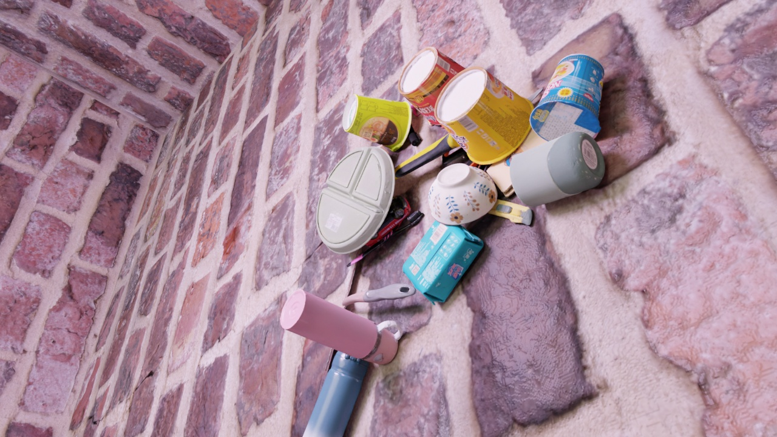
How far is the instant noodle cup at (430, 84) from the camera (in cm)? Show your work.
Edge pixels: (451, 58), (425, 118)
Real size ≈ 13.1 cm
Apparent size = √((451 - 425)² + (118 - 58)²) = 65 px
Focal length ≈ 560 px
Distance = focal length × real size / apparent size = 560 × 13.1 / 65 = 112.9 cm
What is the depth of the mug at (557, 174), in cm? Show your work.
Edge pixels: (513, 186), (601, 152)
Real size ≈ 13.4 cm
Apparent size = √((601 - 513)² + (186 - 152)²) = 94 px
Distance = focal length × real size / apparent size = 560 × 13.4 / 94 = 79.8 cm
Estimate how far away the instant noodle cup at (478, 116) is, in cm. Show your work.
Edge pixels: (442, 89), (520, 144)
Real size ≈ 15.8 cm
Apparent size = √((520 - 442)² + (144 - 89)²) = 95 px
Distance = focal length × real size / apparent size = 560 × 15.8 / 95 = 93.1 cm
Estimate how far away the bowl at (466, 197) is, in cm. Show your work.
Edge pixels: (428, 194), (497, 194)
Real size ≈ 11.2 cm
Apparent size = 497 - 428 = 69 px
Distance = focal length × real size / apparent size = 560 × 11.2 / 69 = 90.9 cm
